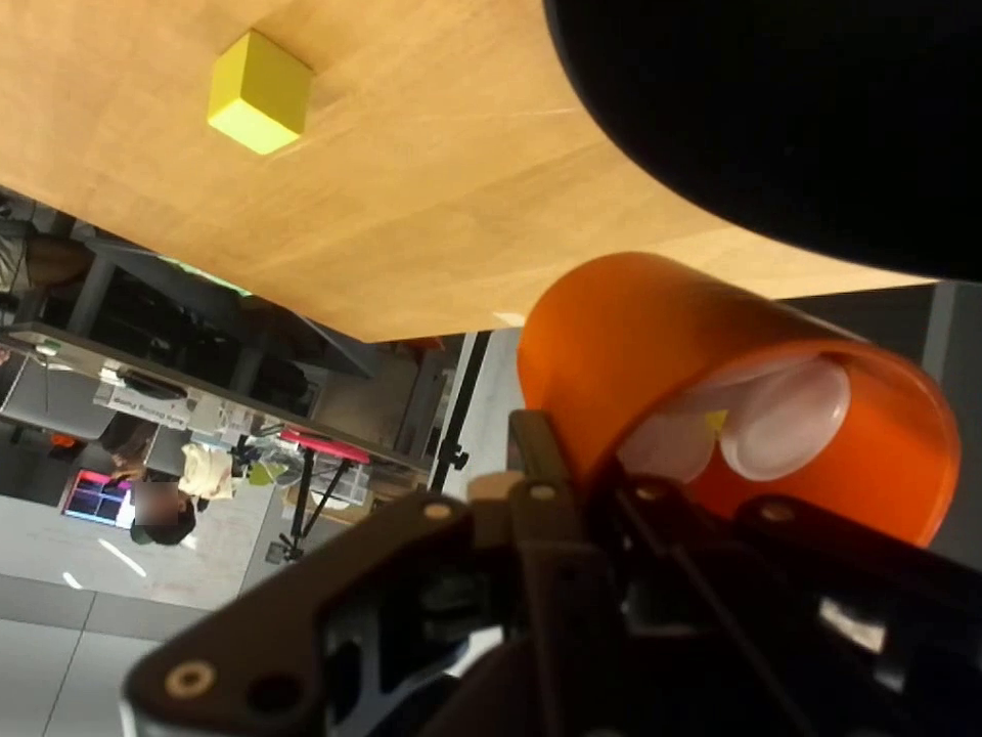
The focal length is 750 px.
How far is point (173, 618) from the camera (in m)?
5.10
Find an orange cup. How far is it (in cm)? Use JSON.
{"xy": [639, 326], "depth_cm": 15.3}
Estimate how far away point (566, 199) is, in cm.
34.1
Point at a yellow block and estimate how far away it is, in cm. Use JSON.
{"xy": [258, 78], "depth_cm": 28.6}
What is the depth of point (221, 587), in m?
5.32
